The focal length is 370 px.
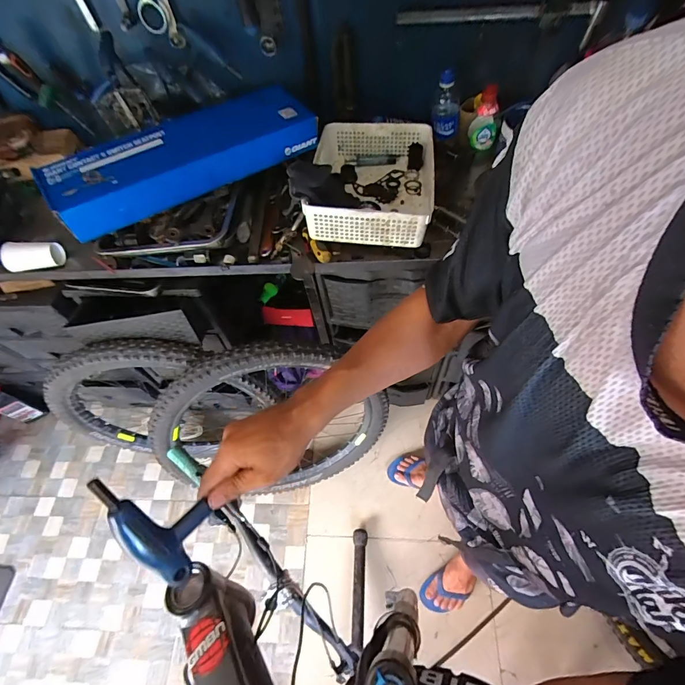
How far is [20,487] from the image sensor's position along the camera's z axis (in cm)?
146.5

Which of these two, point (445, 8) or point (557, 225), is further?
point (445, 8)

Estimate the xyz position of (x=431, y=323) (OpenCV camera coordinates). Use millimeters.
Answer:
(104, -22, 437)

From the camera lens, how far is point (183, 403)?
3.091 feet

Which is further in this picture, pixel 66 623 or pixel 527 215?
pixel 66 623

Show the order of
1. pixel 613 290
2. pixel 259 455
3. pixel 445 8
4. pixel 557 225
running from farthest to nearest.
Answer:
pixel 445 8 > pixel 259 455 > pixel 557 225 > pixel 613 290

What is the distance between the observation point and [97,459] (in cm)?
151.2

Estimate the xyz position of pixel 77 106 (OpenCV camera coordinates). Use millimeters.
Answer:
(-630, -561, 886)

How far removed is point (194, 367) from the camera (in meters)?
0.912

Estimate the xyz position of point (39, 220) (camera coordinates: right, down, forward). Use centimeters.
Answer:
(-76.3, -30.7, 93.9)

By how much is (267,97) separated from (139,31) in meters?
0.278

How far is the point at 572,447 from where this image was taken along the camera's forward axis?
249 mm

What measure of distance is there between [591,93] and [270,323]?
50.54 inches

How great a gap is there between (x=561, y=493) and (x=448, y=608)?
1.111 m

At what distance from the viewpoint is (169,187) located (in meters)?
0.684

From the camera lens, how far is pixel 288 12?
75.6 centimetres

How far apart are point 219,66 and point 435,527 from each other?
1.432 meters

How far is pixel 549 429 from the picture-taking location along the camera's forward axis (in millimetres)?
267

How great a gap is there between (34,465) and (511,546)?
1.817 metres

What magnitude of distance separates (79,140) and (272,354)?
0.777 metres

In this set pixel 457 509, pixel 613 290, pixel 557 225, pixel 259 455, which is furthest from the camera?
pixel 457 509

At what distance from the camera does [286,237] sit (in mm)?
786

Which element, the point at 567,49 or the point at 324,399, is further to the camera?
the point at 567,49
